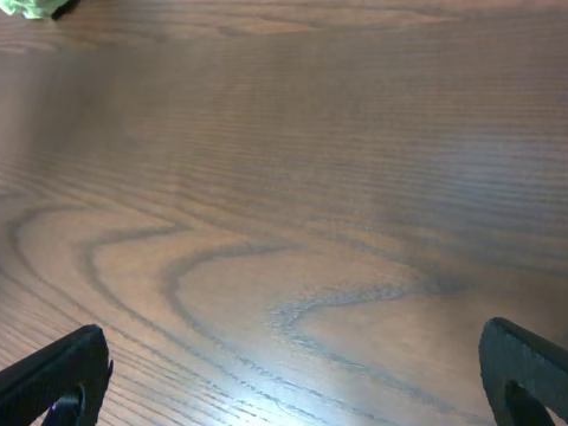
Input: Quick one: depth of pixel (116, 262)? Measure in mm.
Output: 306 millimeters.
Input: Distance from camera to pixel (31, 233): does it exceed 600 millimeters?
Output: No.
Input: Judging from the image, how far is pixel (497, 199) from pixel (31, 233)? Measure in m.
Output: 0.386 meters.
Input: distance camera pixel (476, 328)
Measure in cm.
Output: 19.7 centimeters.
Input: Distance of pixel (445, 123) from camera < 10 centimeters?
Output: No.
